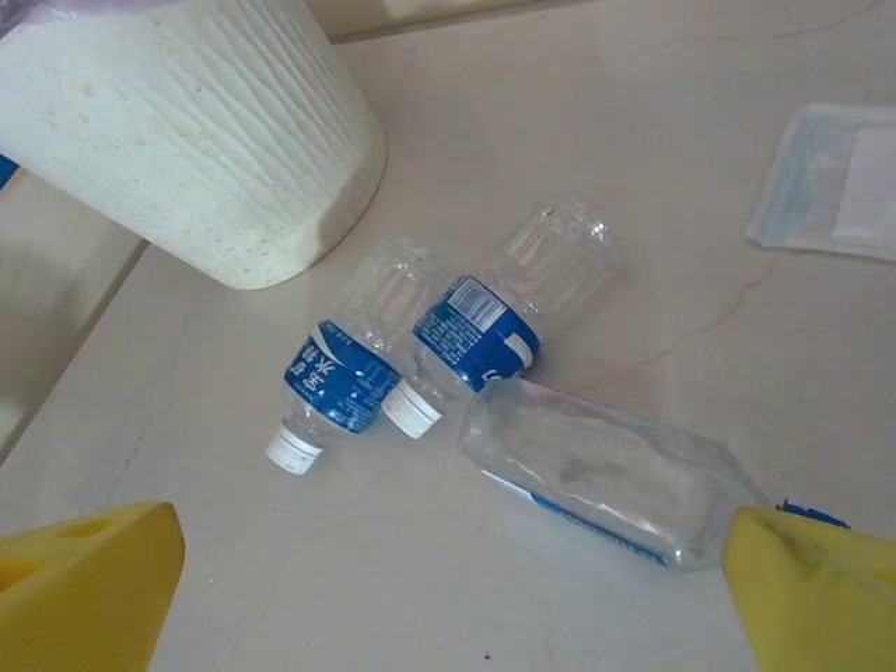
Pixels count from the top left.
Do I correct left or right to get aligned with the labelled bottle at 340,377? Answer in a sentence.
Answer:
Aligning the TCP with the labelled bottle at 340,377 requires a shift to the left.
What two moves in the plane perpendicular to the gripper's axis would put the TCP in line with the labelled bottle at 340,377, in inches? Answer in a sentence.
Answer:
To center the labelled bottle at 340,377 on the tool axis, the gripper moves 2.5 in to the left and 3.7 in down.
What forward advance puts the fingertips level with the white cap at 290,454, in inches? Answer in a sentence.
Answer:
In the gripper's forward direction, the gap from the tips to the white cap at 290,454 measures 7.8 in.
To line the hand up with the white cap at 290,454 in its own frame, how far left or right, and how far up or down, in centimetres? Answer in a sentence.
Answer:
The sideways and vertical offset from the gripper's axis to the white cap at 290,454 is 9.8 cm to the left and 14.3 cm down.
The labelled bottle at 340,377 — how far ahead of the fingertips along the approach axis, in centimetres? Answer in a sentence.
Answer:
For the fingertips to be even with the labelled bottle at 340,377, the arm must advance 20.9 cm.
